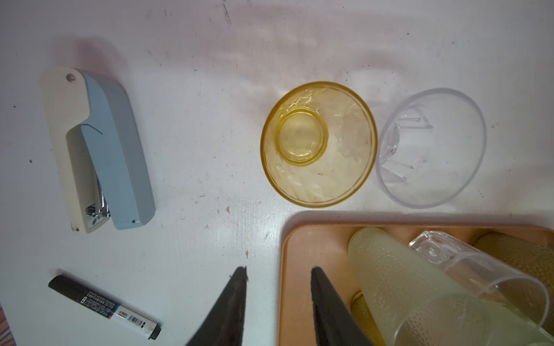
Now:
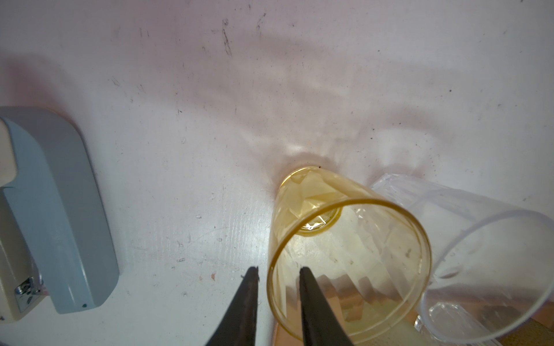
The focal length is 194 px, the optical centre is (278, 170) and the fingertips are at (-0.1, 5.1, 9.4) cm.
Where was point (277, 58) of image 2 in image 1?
[265, 21]
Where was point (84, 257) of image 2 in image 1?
[133, 184]
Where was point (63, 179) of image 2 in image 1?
[118, 121]
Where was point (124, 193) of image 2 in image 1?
[157, 140]
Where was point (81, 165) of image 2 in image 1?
[128, 115]
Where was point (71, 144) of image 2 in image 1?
[121, 99]
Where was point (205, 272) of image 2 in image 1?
[222, 206]
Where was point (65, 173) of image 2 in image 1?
[119, 117]
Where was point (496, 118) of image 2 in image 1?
[450, 53]
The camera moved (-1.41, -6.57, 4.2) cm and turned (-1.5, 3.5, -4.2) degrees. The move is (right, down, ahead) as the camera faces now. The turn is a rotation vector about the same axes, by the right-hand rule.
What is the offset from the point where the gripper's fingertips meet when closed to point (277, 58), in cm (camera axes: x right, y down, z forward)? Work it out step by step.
Match in image 1: (265, 21)
Lens distortion: small, but non-square pixels can throw off triangulation
Depth ≈ 14.6 cm
Right of the camera ≈ -0.1 cm
Down from the camera ≈ -7.8 cm
From the fingertips = (right, down, depth) − fingertips = (-0.1, -7.8, 14.6) − (-0.1, 5.1, 9.4) = (0.0, -12.9, 5.2) cm
Between the fingers? no
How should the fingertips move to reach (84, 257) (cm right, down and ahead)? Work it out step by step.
Match in image 1: (133, 184)
Lens distortion: small
Without the rotation = (133, 184) rotated by (1.5, -3.5, 4.2) degrees = (113, 168)
Shift in y = 168 − 257 = -89 px
Pixels from centre = 168 − 170 = -2 px
Depth = (focal length × move down − pixels from centre × move ahead) / shift = (194 × (-6.57) − (-2) × 4.2) / (-89) = (-1274.58 − (-8.4)) / (-89) = -1266.18 / (-89) = 14.2 cm
Right of the camera ≈ -14.3 cm
Down from the camera ≈ 6.0 cm
From the fingertips = (right, down, depth) − fingertips = (-14.3, 6.0, 14.2) − (-0.1, 5.1, 9.4) = (-14.2, 0.9, 4.8) cm
Between the fingers? no
